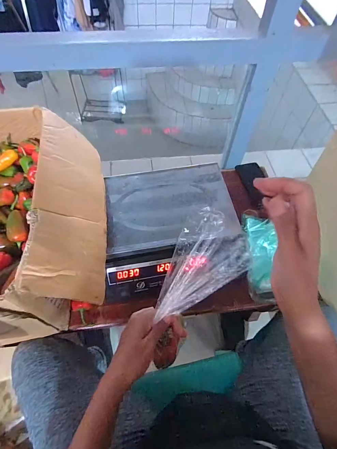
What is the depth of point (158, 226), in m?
0.599
